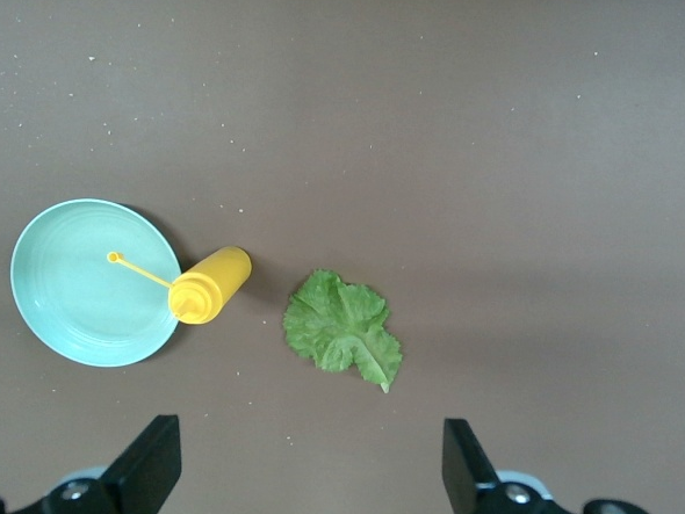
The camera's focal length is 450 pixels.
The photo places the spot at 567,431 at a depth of 56.2 cm.
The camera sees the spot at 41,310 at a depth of 52.9 cm.
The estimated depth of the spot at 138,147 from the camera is 50.6 cm.
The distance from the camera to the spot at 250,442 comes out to 57.3 cm.
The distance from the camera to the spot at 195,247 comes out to 52.7 cm.
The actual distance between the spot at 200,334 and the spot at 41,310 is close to 18.7 cm.
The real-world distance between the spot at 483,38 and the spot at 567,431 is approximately 48.2 cm.
